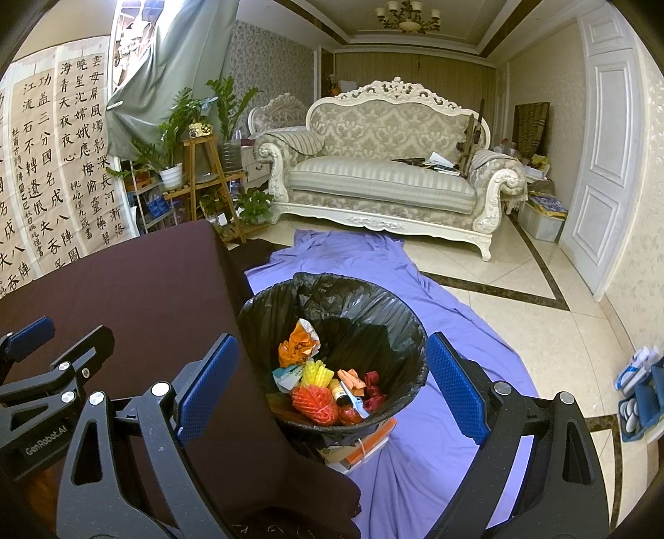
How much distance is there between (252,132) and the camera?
2.808 metres

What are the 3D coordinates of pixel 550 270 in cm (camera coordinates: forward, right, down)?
(142.0, 164.9, 1.4)

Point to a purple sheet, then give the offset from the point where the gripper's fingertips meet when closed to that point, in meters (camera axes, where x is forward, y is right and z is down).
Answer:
[456,331], offset (0.880, 0.541, 0.243)

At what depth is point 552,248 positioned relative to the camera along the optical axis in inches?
67.32

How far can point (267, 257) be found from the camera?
5.002 ft

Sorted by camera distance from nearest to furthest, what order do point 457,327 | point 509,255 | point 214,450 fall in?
1. point 214,450
2. point 457,327
3. point 509,255

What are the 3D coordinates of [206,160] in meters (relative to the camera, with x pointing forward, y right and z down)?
(1.303, -0.758, -0.647)

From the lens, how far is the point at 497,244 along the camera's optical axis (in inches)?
67.52

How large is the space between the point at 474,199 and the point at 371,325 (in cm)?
134.0

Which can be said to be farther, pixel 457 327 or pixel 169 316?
pixel 457 327

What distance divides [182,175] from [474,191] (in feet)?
5.827

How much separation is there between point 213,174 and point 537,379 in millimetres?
1986

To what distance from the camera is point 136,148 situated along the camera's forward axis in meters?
1.002

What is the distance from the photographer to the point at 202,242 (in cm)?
40.3

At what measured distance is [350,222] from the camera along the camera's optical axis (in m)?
1.725

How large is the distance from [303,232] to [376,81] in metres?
1.571

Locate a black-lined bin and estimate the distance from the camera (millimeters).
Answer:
(398, 327), 366 millimeters

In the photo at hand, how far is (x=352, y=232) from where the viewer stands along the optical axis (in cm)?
178.4

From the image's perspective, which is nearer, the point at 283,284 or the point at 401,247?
the point at 283,284
